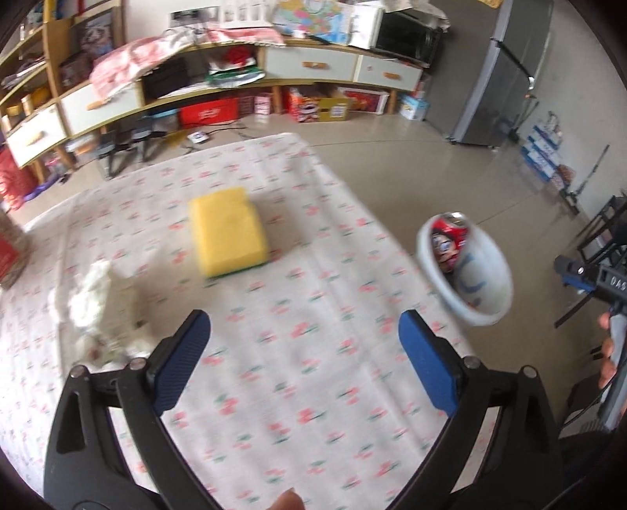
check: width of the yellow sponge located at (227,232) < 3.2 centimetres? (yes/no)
no
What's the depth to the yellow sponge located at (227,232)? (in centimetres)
21.1
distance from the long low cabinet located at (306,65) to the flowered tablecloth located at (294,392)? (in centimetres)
117.4
